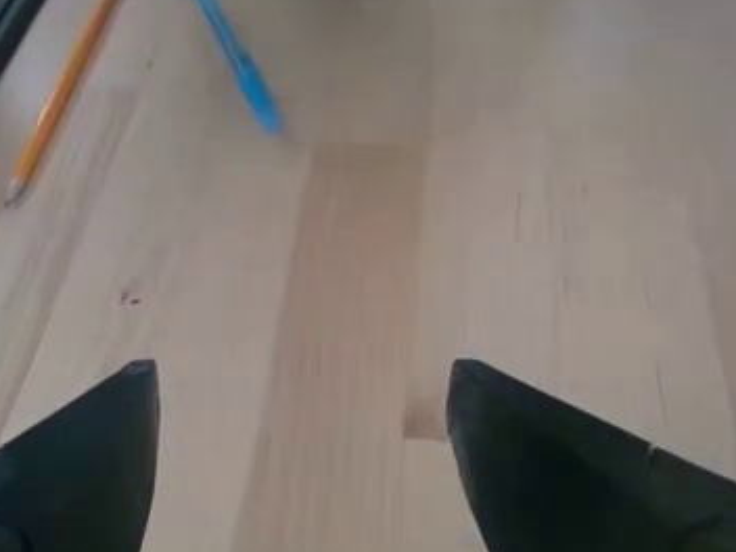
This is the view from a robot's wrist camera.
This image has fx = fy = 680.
[request] Check if the spot at pixel (x=164, y=291) is closer to camera than the spot at pixel (x=726, y=44). Return JSON.
[reply] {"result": true}
[request] how far away is the spot at pixel (x=197, y=218) from the spot at pixel (x=509, y=251)
(in centimetres) Return JSON.
[reply] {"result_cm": 12.3}
[request] Looking at this photo, is the spot at pixel (x=509, y=251) or the spot at pixel (x=226, y=86) farther from where the picture was taken? Return JSON.
[reply] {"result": "spot at pixel (x=226, y=86)"}
[request] From the camera, how far is the spot at pixel (x=312, y=283), in centimetres? Return JSON.
[reply] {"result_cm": 25.5}
[request] How much distance separates the camera from the spot at pixel (x=421, y=235), in centimetres? Return JSON.
[reply] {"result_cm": 26.4}
[request] How much distance separates the camera from the spot at pixel (x=197, y=218), in centimetres? Return JSON.
[reply] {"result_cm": 27.8}
[request] Compute the norm of the vector from the spot at pixel (x=312, y=283) to the spot at pixel (x=726, y=44). (in centimetres) Return JSON.
[reply] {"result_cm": 20.2}
